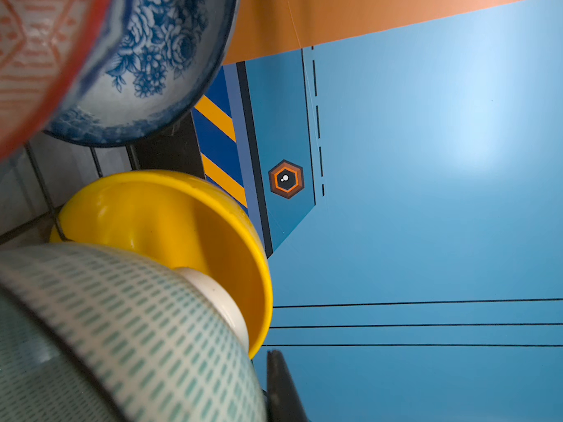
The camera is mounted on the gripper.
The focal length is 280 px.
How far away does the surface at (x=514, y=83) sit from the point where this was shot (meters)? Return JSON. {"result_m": 0.306}
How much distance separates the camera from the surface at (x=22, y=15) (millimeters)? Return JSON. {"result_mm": 68}
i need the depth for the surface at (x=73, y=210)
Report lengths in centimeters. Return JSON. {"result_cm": 11.6}
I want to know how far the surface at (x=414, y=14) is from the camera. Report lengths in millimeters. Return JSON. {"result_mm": 288}
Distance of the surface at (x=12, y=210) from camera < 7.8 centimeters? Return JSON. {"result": false}
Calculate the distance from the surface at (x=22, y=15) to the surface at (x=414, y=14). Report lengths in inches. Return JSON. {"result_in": 12.8}
